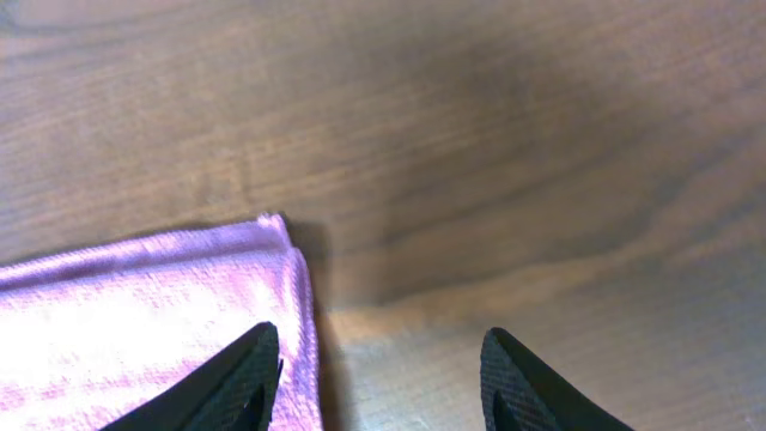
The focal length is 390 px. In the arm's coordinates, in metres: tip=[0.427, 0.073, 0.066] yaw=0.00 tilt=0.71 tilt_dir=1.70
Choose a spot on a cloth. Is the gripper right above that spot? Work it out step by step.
Cloth: at (123, 310)
Spot straight below the gripper: (398, 342)
Error right in the image ≈ -0.117 m
Error up in the image ≈ 0.011 m
Image right, in the arm's axes = (cos(yaw), sin(yaw)) = (cos(0.00), sin(0.00)) = (1.000, 0.000)
Image up, in the arm's axes = (-sin(yaw), cos(yaw)) = (0.000, 1.000)
Move = error right × image right + error up × image up = -0.117 × (1.000, 0.000) + 0.011 × (0.000, 1.000) = (-0.117, 0.011) m
Goal = tip + move = (0.427, 0.073) + (-0.117, 0.011) = (0.310, 0.084) m
Distance to move = √((-0.117)² + 0.011²) = 0.118 m
Lined up (within 0.02 m)? 0.118 ≥ 0.02, so no
